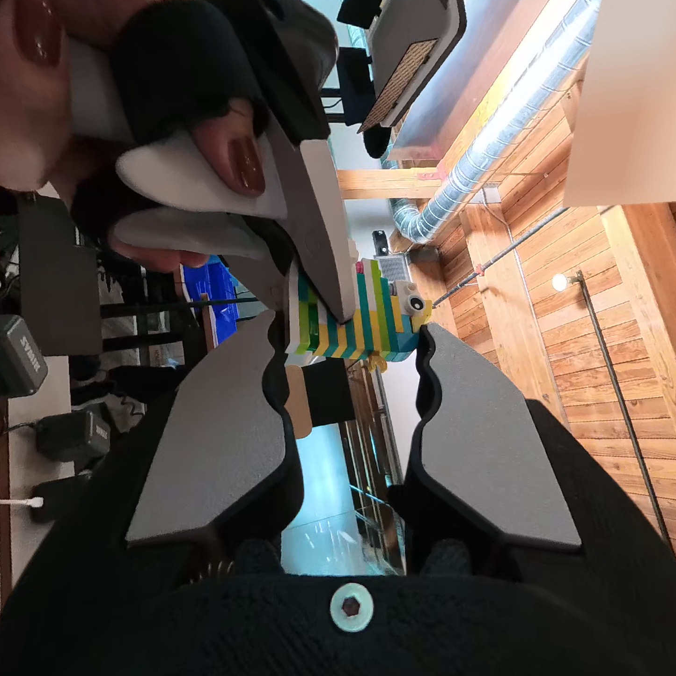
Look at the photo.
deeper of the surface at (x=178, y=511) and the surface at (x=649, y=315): The surface at (x=649, y=315)
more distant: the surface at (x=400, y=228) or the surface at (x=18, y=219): The surface at (x=400, y=228)
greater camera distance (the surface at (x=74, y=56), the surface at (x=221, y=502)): The surface at (x=74, y=56)
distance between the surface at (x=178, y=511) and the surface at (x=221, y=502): 0.7 centimetres
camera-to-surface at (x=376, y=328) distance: 13.3 centimetres
